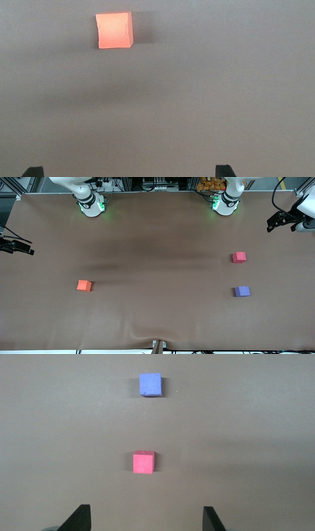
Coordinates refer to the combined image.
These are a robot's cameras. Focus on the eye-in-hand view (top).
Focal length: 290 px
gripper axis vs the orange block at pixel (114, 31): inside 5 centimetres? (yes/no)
No
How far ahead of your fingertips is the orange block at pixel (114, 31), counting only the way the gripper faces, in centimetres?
About 38.3 centimetres
